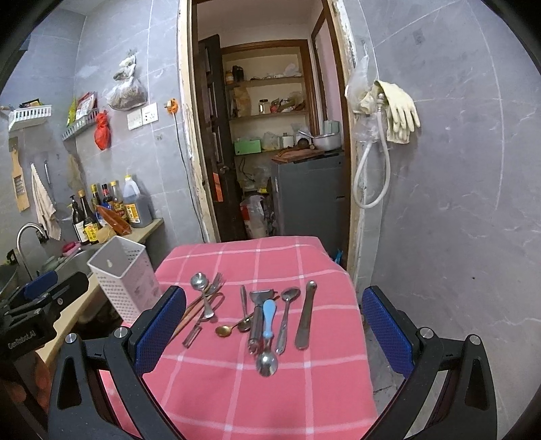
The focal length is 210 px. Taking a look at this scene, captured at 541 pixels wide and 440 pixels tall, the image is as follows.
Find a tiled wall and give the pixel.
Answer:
[456, 203]

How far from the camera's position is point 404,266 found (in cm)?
73.1

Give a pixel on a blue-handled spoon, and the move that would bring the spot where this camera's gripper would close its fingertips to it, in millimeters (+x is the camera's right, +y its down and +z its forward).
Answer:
[269, 325], offset (-5, 126, 195)

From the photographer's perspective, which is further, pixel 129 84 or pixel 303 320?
pixel 129 84

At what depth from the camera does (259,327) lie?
319mm

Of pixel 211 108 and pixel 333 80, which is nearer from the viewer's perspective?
pixel 333 80

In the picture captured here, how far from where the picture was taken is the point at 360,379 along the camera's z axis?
212mm

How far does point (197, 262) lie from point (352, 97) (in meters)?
0.837

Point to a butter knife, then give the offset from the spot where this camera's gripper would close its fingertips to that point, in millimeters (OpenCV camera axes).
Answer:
(306, 316), offset (59, 115, 203)

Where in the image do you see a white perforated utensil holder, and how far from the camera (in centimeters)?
(125, 283), 29.5 centimeters

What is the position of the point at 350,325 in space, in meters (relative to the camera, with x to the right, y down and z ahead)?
(0.131, 0.162, 0.304)

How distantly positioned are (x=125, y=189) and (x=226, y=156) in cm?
97.4

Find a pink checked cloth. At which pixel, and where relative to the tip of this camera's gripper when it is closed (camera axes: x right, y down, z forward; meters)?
[257, 399], offset (-0.020, 0.196, 0.082)

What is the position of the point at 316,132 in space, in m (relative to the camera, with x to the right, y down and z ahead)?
(0.443, -0.930, 1.850)

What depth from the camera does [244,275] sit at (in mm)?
473

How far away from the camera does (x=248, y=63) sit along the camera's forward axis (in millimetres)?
1669

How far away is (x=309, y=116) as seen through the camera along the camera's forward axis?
71.60 inches

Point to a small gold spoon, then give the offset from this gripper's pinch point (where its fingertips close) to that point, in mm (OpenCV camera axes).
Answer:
(225, 330), offset (-84, 146, 207)

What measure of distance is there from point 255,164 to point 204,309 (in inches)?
75.49

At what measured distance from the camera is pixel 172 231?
0.956 metres

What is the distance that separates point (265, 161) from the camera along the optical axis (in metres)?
2.063

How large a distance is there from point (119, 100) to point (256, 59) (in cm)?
169.1

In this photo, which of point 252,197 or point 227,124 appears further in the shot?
point 252,197
